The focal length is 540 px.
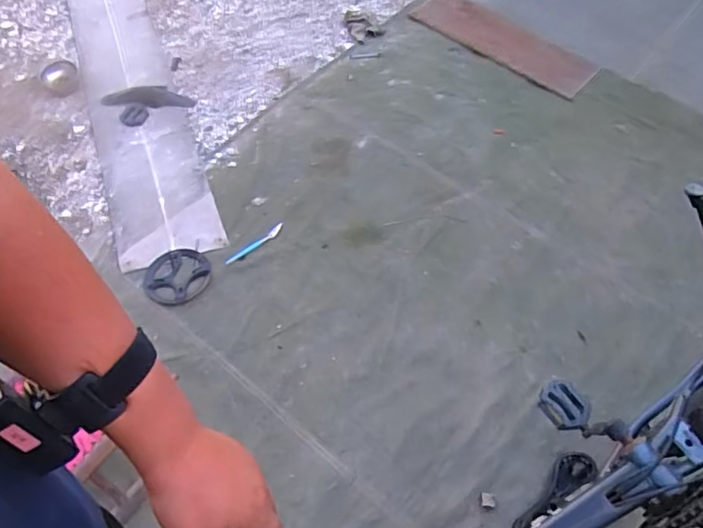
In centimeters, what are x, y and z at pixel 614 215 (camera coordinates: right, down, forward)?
(74.4, -13.8, 153.3)

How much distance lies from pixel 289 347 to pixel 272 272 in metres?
0.238

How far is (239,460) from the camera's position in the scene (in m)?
0.416

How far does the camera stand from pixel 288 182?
1.670 metres

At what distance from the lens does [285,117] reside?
178.3 centimetres

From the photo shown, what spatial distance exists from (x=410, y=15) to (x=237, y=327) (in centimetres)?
133.1

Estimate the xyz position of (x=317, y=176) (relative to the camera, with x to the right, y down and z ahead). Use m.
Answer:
(-0.104, -0.267, 1.646)

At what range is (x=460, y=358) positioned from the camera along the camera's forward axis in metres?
1.353

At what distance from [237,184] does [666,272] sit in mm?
1252

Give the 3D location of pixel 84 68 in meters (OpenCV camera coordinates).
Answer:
(-1.072, -0.785, 2.177)

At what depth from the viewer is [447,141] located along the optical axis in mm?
1698

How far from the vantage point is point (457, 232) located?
5.060 ft

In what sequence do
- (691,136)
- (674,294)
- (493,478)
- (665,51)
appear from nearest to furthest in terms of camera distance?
1. (493,478)
2. (674,294)
3. (691,136)
4. (665,51)

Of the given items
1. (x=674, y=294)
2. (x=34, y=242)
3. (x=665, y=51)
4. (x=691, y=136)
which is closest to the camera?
(x=34, y=242)

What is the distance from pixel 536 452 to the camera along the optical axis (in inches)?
47.91

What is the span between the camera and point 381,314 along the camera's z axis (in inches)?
55.93

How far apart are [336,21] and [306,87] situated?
34.8cm

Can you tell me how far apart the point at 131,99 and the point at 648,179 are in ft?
5.638

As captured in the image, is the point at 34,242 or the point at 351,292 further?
the point at 351,292

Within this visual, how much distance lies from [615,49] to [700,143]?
20.28 inches

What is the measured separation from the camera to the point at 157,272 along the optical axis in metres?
1.502

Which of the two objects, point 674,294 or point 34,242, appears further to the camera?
point 674,294

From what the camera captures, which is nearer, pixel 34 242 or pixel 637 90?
pixel 34 242
